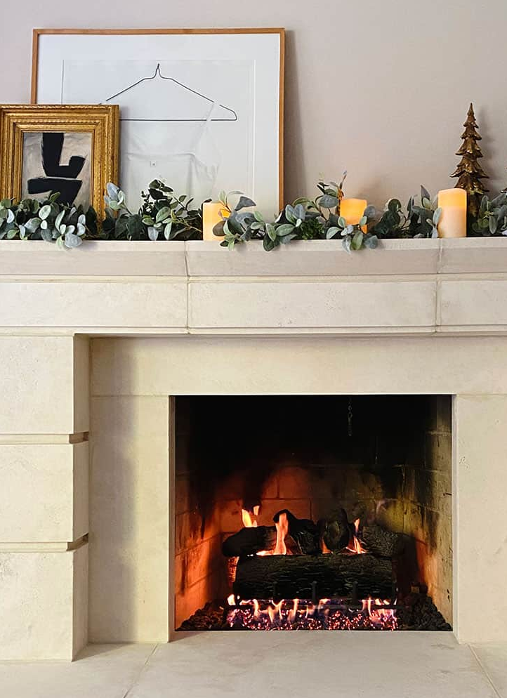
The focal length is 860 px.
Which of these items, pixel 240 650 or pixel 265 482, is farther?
pixel 265 482

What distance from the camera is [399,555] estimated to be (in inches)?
104

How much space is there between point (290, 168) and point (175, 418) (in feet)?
2.45

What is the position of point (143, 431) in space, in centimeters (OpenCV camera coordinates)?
(-30, 22, 233)

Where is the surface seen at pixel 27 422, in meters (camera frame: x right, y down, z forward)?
(-0.57, 0.19, 2.19)

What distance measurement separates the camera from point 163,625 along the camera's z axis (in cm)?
227

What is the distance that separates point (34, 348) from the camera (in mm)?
2198

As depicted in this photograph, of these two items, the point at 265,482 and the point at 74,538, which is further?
the point at 265,482

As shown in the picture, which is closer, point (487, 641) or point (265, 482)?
point (487, 641)

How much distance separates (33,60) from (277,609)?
168 centimetres

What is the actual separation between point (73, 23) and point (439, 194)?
1.08 metres

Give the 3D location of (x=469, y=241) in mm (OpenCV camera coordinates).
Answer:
(510, -254, 2017)

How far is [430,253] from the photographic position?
2037mm

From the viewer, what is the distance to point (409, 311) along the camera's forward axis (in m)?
2.11

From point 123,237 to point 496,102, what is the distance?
3.40 ft

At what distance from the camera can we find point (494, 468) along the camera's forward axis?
2230mm

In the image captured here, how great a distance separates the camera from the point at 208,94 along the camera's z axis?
232 cm

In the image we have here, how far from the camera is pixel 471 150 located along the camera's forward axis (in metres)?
2.19

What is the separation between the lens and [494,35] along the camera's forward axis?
229 centimetres

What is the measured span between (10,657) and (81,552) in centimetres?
30

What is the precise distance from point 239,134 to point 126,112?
0.99 ft
